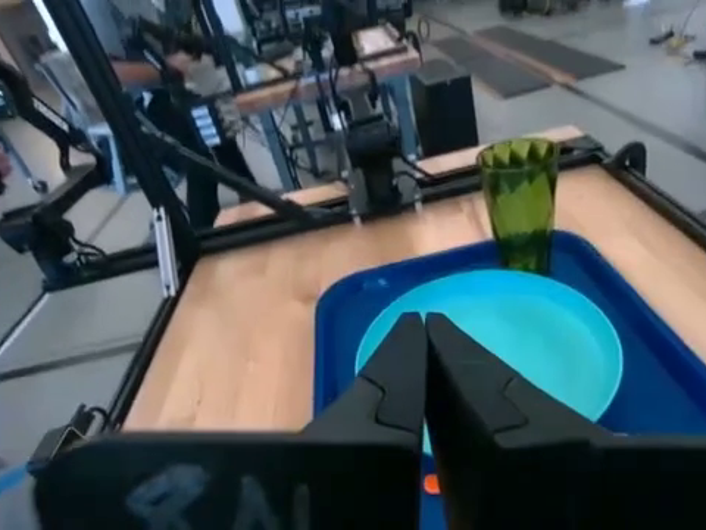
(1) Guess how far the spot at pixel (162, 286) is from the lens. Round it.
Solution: 80 cm.
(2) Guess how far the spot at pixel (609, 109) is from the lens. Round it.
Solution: 291 cm.
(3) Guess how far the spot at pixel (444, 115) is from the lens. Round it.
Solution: 250 cm.
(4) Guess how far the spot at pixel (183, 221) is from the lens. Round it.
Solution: 84 cm.
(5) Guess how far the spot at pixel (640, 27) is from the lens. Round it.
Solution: 428 cm.
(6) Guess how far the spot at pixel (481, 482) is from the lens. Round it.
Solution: 7 cm.
